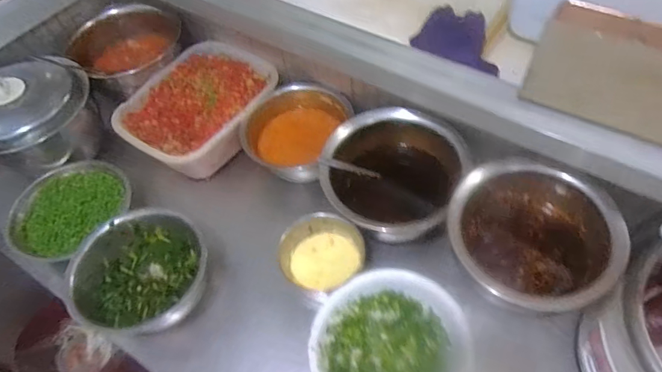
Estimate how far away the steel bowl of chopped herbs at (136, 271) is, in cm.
74.7
